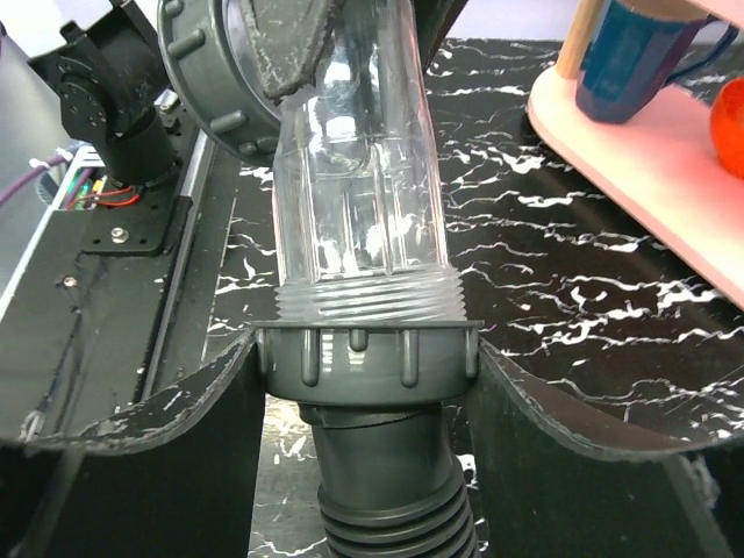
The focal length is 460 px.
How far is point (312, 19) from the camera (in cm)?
11.1
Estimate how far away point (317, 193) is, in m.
0.12
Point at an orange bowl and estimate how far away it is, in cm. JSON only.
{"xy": [727, 113], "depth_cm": 39.9}
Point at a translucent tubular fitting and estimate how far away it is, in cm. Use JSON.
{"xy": [357, 198], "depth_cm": 11.9}
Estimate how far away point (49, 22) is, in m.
0.30
